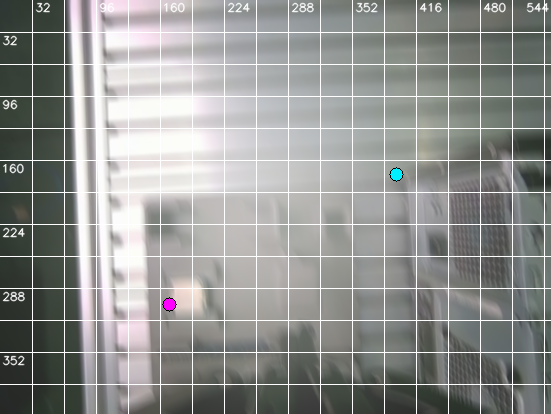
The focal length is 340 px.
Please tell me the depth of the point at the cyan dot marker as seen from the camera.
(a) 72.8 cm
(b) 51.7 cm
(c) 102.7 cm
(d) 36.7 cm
d

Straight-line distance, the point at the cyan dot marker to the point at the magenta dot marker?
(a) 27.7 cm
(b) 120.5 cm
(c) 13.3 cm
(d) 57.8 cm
a

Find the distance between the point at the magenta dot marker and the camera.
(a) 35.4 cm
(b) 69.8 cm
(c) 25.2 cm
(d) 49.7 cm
a

